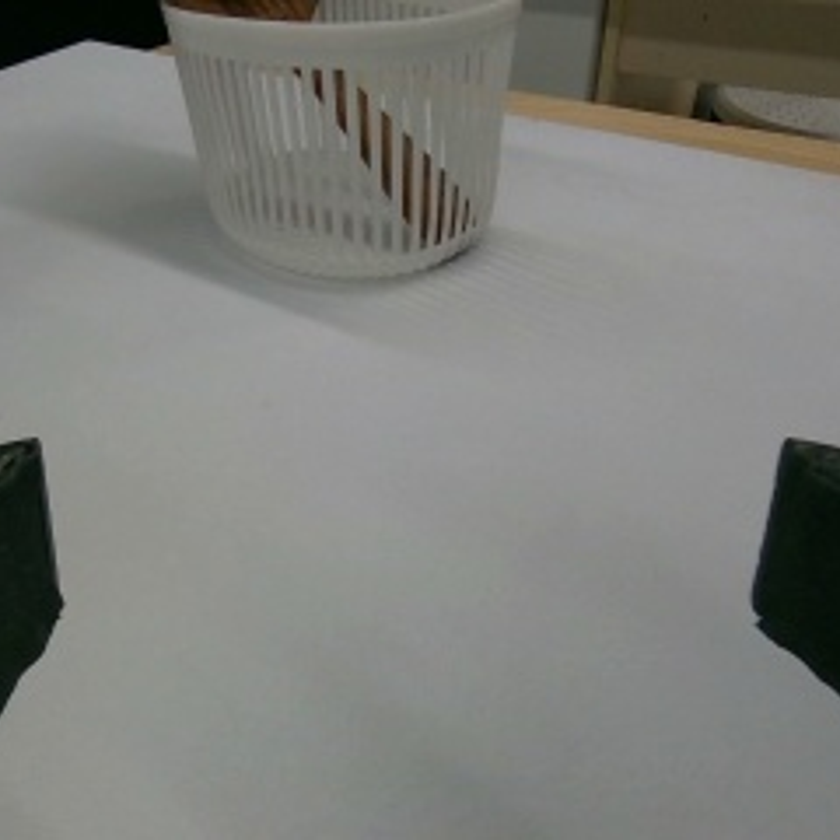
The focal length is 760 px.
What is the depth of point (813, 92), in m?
1.22
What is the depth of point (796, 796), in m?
0.14
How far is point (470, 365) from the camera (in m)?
0.26
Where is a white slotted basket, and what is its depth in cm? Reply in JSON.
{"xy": [344, 103], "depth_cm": 25.4}
